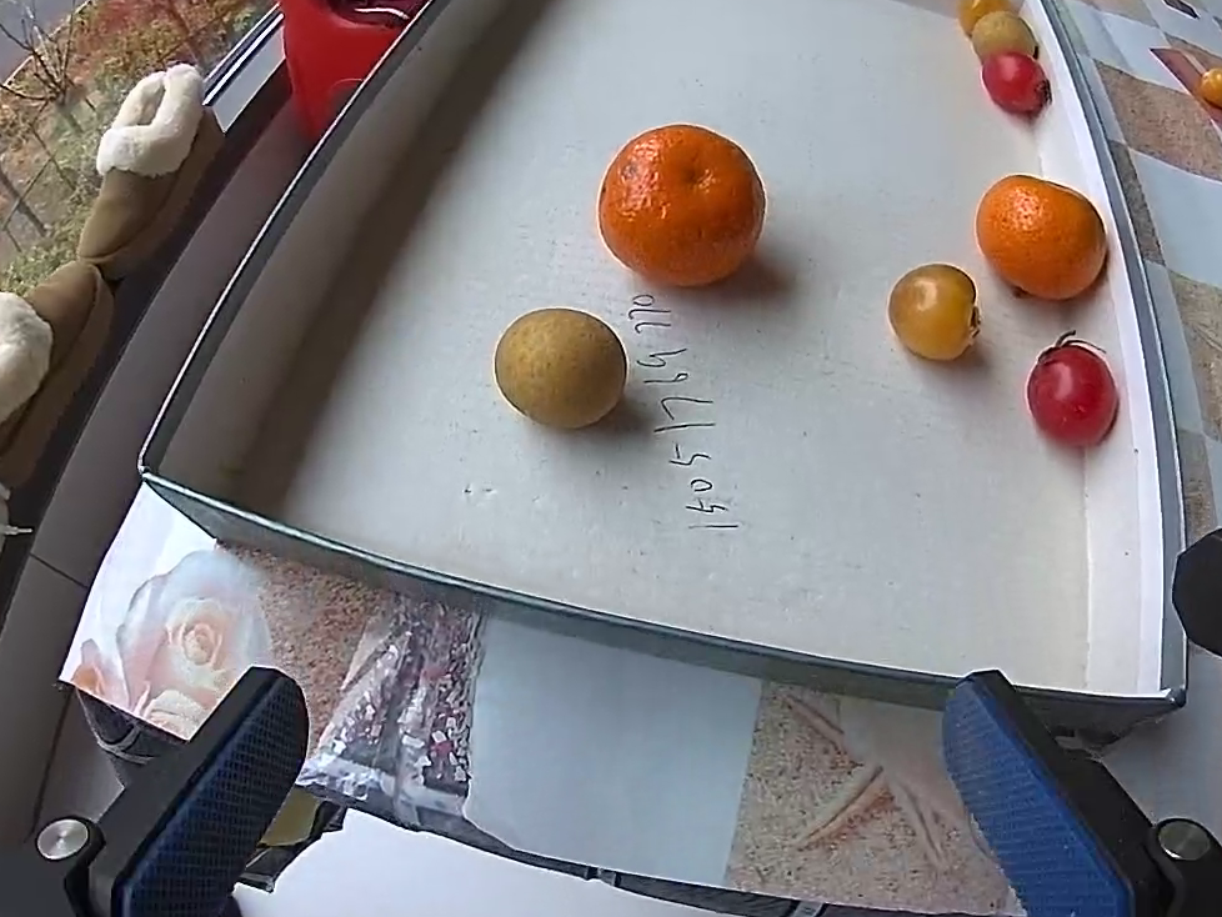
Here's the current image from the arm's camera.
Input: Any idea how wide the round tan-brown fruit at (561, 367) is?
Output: 0.027 m.
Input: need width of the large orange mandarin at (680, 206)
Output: 0.038 m.
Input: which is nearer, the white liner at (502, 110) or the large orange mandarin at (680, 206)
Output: The large orange mandarin.
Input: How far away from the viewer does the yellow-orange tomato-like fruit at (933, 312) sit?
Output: 0.168 m.
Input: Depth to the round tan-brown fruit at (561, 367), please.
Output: 0.153 m.
